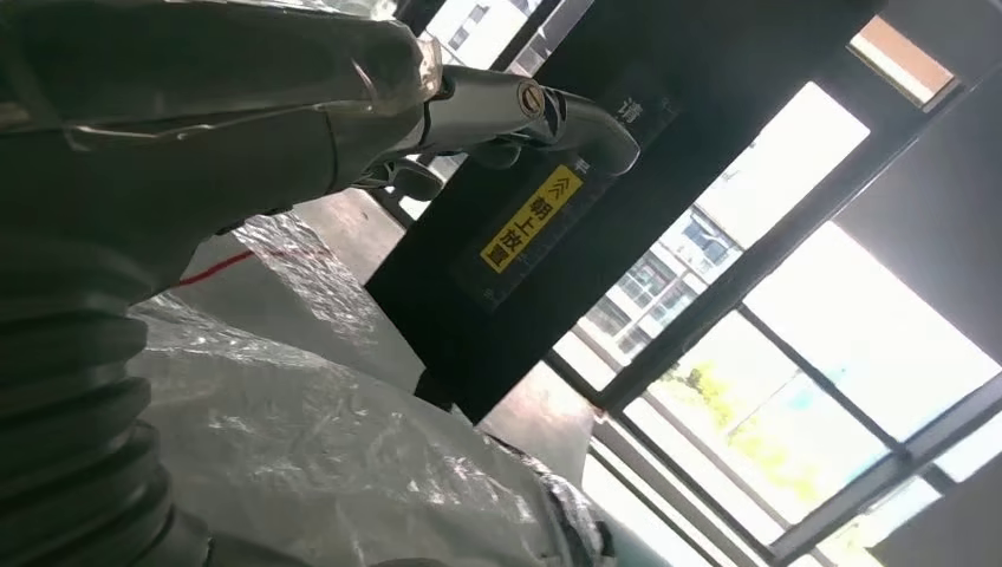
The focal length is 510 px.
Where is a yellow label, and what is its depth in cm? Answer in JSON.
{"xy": [561, 183], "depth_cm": 38.0}
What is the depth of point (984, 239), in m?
2.06
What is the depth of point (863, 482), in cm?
247.7
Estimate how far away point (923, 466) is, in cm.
233.8
